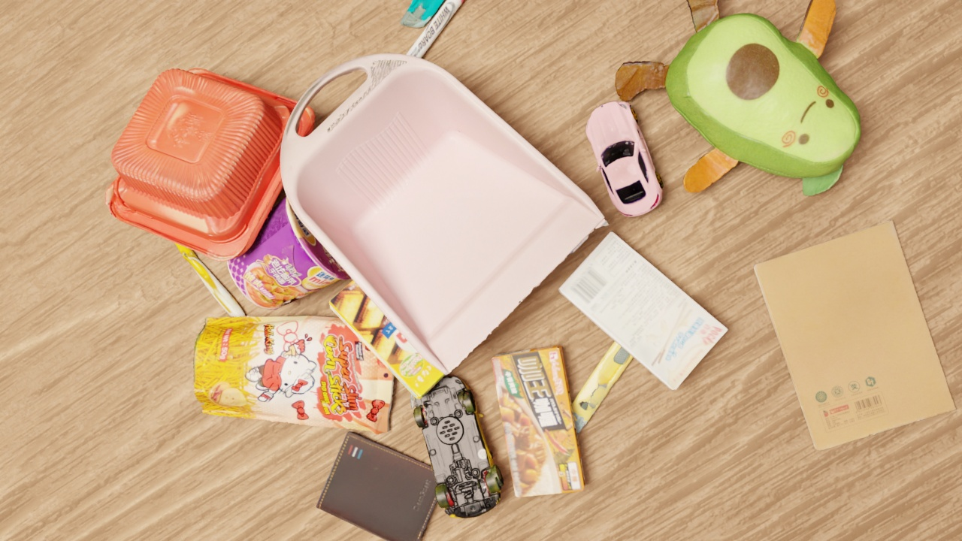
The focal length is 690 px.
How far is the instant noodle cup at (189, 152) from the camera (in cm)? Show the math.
Edge pixels: (228, 77), (168, 240)
True span ≈ 16.9 cm
Span in the image = sqrt((228 - 168)^2 + (240 - 77)^2) = 174 px
Depth = focal length * true span / span in the image = 690 * 16.9 / 174 = 67.0 cm
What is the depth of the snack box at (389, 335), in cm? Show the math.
Edge pixels: (338, 292), (431, 388)
True span ≈ 14.3 cm
Span in the image = sqrt((431 - 338)^2 + (388 - 292)^2) = 134 px
Depth = focal length * true span / span in the image = 690 * 14.3 / 134 = 73.6 cm
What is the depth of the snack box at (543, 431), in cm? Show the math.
Edge pixels: (526, 350), (551, 494)
True span ≈ 15.6 cm
Span in the image = sqrt((551 - 526)^2 + (494 - 350)^2) = 146 px
Depth = focal length * true span / span in the image = 690 * 15.6 / 146 = 73.7 cm
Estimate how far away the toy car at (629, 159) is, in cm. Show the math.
Edge pixels: (602, 104), (643, 214)
True span ≈ 12.2 cm
Span in the image = sqrt((643 - 602)^2 + (214 - 104)^2) = 117 px
Depth = focal length * true span / span in the image = 690 * 12.2 / 117 = 71.9 cm
